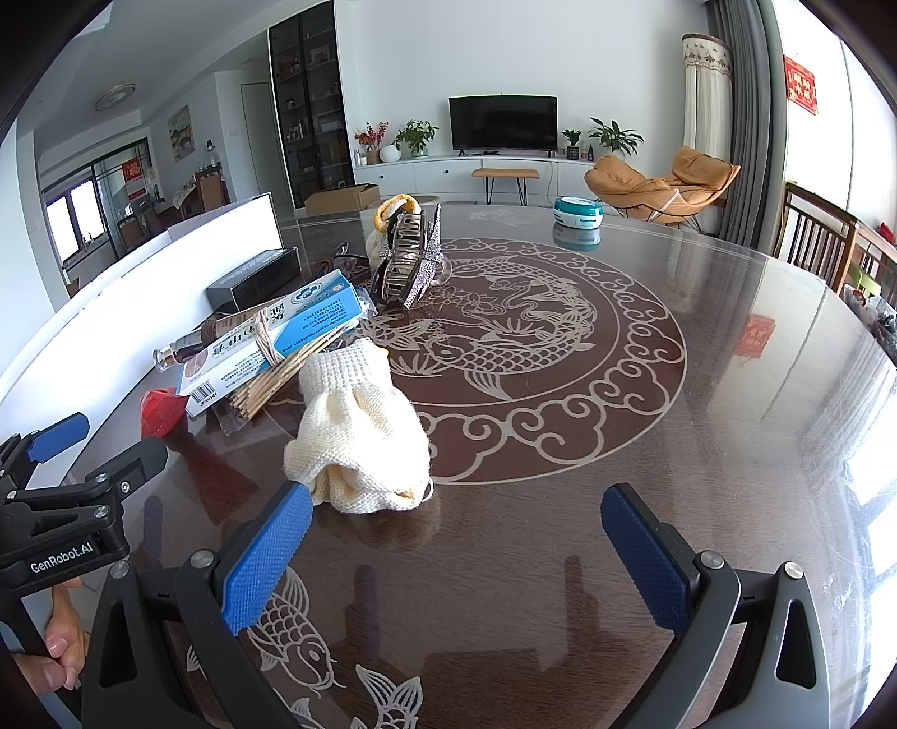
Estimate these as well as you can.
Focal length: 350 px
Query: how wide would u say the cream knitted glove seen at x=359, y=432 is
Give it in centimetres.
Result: 5.2 centimetres.
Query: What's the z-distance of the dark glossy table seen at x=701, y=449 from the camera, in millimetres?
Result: 155 millimetres.
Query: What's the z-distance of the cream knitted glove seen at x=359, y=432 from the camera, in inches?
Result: 5.0 inches.
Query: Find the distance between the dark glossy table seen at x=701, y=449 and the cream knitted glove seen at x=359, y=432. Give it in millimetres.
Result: 178 millimetres.
